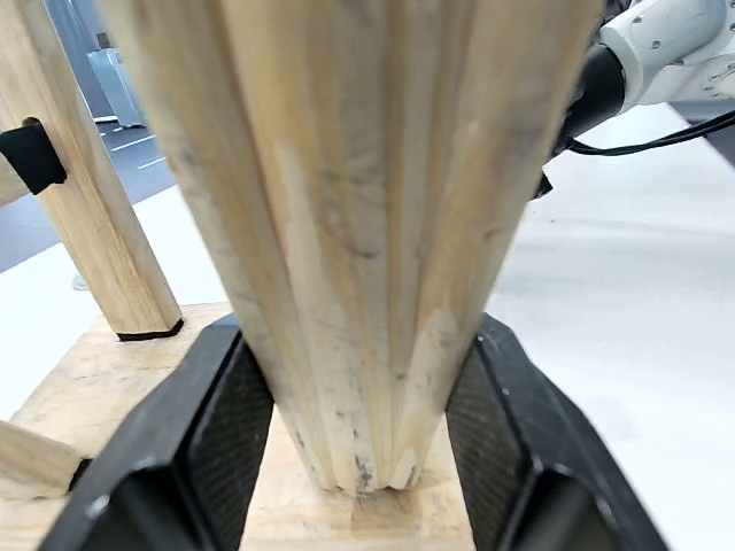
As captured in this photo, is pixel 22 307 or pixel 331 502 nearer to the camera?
pixel 331 502

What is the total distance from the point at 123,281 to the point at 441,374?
0.21 metres

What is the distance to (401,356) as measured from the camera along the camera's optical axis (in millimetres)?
66

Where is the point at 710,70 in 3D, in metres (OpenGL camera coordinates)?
(0.213, 0.138, -0.210)

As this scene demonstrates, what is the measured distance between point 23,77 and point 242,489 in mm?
202

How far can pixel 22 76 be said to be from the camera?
14.9 centimetres

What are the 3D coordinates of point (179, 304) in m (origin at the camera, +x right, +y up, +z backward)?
(-0.138, -0.008, -0.258)

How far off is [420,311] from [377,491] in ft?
0.28

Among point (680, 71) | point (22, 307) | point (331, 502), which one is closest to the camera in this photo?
point (331, 502)

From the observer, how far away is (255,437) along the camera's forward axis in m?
0.07

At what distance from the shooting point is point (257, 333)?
6.5 cm

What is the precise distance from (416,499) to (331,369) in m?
0.08

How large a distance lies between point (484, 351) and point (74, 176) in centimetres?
21.4

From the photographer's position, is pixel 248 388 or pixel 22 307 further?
pixel 22 307

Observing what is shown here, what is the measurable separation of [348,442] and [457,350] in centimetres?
4.2

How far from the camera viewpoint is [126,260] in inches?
7.94

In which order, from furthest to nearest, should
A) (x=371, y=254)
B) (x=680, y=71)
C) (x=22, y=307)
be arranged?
(x=22, y=307) → (x=680, y=71) → (x=371, y=254)

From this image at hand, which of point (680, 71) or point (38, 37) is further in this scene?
point (680, 71)

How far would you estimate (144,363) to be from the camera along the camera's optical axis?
0.687ft

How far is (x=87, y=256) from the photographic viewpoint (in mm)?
201

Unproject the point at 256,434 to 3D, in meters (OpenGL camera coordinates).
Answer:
(-0.023, -0.030, -0.073)

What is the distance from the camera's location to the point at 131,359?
214 mm

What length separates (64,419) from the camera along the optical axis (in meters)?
0.19
